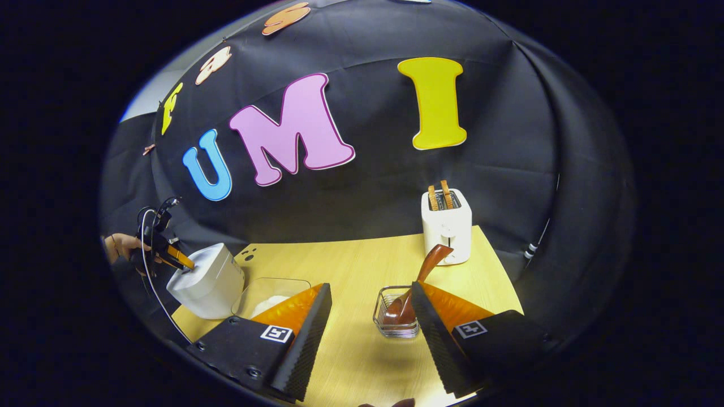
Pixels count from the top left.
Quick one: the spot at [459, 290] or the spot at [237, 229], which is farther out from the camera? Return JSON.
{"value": "spot at [237, 229]"}

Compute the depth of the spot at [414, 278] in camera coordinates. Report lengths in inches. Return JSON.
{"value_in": 16.9}

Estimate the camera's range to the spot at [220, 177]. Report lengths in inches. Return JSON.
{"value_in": 20.4}

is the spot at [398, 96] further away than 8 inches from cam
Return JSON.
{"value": true}

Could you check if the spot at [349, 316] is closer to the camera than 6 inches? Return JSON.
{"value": false}

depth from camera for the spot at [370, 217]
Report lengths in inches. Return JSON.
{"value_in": 24.2}

